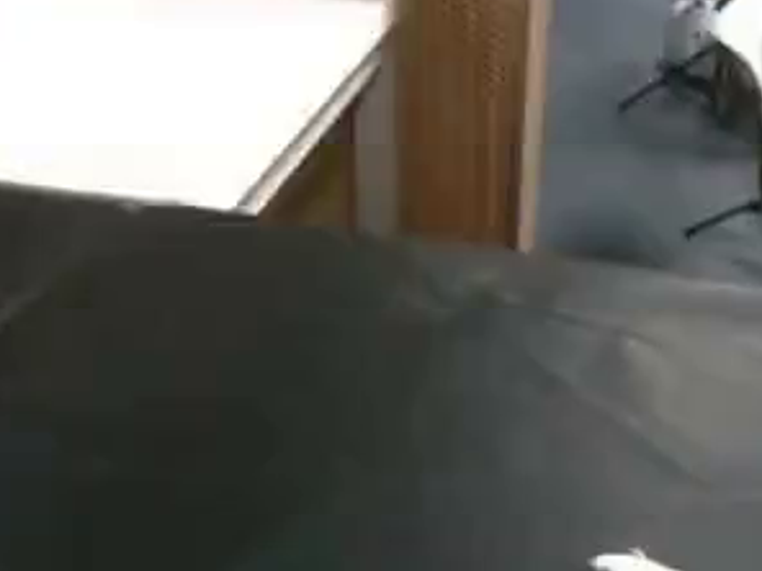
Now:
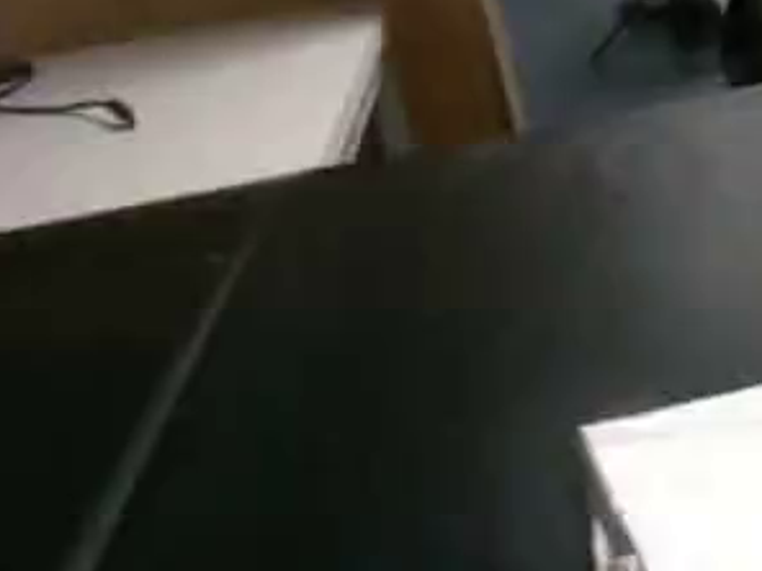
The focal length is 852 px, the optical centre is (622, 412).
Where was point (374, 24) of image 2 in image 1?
[384, 1]
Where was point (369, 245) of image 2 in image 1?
[196, 410]
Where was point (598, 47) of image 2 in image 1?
[629, 97]
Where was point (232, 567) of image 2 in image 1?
out of view
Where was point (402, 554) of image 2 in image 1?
out of view
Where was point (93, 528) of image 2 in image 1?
out of view
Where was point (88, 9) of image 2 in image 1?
out of view
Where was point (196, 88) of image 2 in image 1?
[111, 7]
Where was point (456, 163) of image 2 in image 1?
[412, 280]
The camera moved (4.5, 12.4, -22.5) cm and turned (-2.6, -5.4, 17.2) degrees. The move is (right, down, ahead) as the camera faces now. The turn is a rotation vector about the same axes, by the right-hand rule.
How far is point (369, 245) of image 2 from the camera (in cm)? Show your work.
Match in image 1: (196, 410)
Lens distortion: small
Corrected for the turn = (196, 410) rotated by (2.6, 5.4, -17.2) degrees = (304, 482)
Parallax in y = 482 - 245 = 237 px
Pixels from centre = 482 - 412 = 70 px
Depth = (focal length * move down - pixels from centre * move ahead) / parallax = (852 * 12.4 - 70 * (-22.5)) / 237 = (10564.8 - (-1575)) / 237 = 12139.8 / 237 = 51.2 cm
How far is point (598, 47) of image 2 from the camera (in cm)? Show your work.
Match in image 1: (629, 97)
Lens distortion: small
Corrected for the turn = (629, 97) rotated by (2.6, 5.4, -17.2) degrees = (608, 53)
Parallax in x = 608 - 598 = 10 px
Pixels from centre = 608 - 622 = -14 px
Depth = (focal length * move right - pixels from centre * move ahead) / parallax = (852 * 4.5 - (-14) * (-22.5)) / 10 = (3834 - 315) / 10 = 3519 / 10 = 351.9 cm
